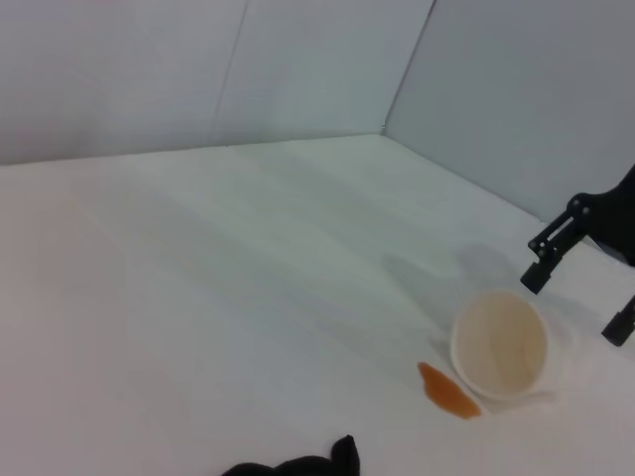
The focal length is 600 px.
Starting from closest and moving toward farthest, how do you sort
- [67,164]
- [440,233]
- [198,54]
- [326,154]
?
[67,164], [198,54], [440,233], [326,154]

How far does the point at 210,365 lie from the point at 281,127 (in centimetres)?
44.6

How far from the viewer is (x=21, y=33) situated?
421 mm

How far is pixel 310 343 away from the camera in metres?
0.386

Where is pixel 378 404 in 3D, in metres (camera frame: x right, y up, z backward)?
(0.040, -0.097, -0.360)

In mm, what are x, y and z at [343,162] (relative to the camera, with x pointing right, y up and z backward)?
(41, 98, -753)

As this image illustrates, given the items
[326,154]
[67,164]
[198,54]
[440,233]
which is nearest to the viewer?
[67,164]

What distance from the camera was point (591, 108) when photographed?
0.781 metres

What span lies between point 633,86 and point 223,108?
1.661ft

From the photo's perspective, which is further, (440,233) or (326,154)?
(326,154)

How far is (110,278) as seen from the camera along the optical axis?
366mm

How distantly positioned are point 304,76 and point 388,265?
28.5cm

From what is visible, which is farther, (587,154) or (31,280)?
(587,154)

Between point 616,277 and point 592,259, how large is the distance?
38 mm

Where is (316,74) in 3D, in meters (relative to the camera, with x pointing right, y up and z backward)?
(0.006, 0.199, -0.724)

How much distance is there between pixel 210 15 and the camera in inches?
21.50

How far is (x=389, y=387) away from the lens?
0.378 metres

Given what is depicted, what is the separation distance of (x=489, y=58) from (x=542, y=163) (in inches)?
6.34

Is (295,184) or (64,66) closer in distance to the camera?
(64,66)

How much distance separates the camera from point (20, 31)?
42.0 centimetres

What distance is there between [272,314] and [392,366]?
8.6cm

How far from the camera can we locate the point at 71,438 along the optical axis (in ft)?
0.852

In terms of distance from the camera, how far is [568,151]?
80.9 centimetres
